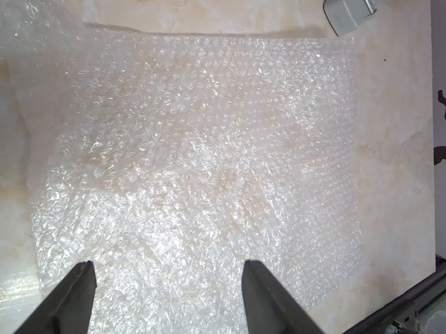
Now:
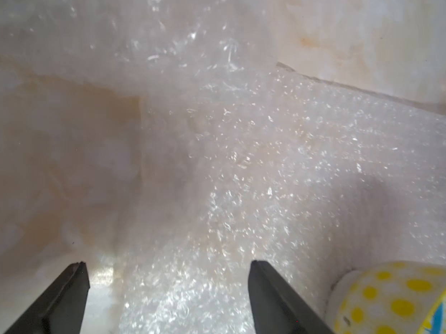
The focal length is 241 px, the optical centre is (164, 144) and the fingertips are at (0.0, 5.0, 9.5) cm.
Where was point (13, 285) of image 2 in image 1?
out of view
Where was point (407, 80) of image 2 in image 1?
[244, 12]
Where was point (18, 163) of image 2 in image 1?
out of view
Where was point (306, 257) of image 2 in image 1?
[185, 166]
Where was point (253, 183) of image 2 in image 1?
[122, 118]
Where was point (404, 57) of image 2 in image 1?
out of view
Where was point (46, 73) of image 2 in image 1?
out of view
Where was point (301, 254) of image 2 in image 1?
[179, 164]
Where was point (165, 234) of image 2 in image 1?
[54, 161]
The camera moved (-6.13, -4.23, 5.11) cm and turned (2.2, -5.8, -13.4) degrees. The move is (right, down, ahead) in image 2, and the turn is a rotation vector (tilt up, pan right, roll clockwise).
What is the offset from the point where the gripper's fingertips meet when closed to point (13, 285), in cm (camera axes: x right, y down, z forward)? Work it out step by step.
Same point in image 1: out of view, so can't triangulate
Depth by eye ≈ 9.9 cm
Right of the camera ≈ -6.2 cm
Down from the camera ≈ 5.4 cm
Offset = (right, down, depth) − fingertips = (-6.2, 5.4, 9.9) − (0.0, 5.0, 9.5) = (-6.2, 0.4, 0.4) cm
Between the fingers? no
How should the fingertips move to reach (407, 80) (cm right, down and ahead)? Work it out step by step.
Same point in image 1: (244, 12)
Lens distortion: small
Corrected for the turn = (244, 12) rotated by (-2.2, 5.8, 13.4) degrees = (299, 43)
Parallax in x = 299 − 407 = -108 px
Pixels from centre = 299 − 164 = 135 px
Depth = (focal length × move right − pixels from centre × move ahead) ÷ parallax = (241 × (-6.13) − 135 × 5.11) ÷ (-108) = (-1477.33 − 689.85) ÷ (-108) = -2167.18 ÷ (-108) = 20.1 cm
Right of the camera ≈ 20.3 cm
Down from the camera ≈ -5.0 cm
Offset = (right, down, depth) − fingertips = (20.3, -5.0, 20.1) − (0.0, 5.0, 9.5) = (20.3, -10.0, 10.6) cm
Between the fingers? no
